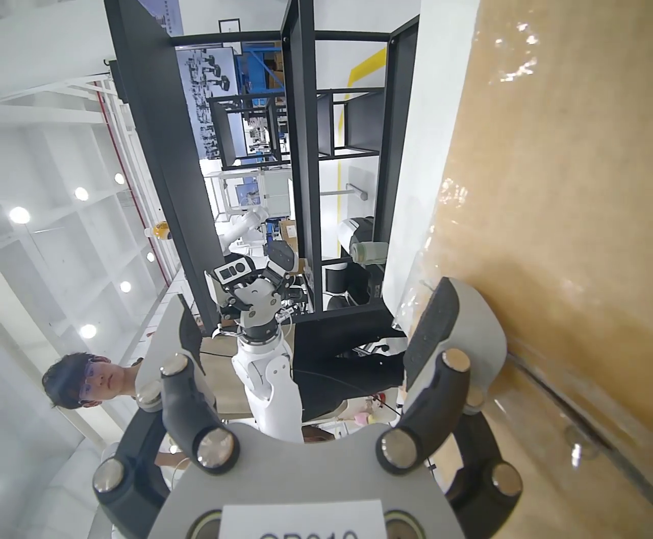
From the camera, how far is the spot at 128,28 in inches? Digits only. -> 15.6
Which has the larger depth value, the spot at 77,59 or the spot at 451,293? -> spot at 77,59
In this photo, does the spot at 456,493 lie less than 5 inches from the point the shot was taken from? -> Yes.
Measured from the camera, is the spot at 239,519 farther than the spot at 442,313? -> No.
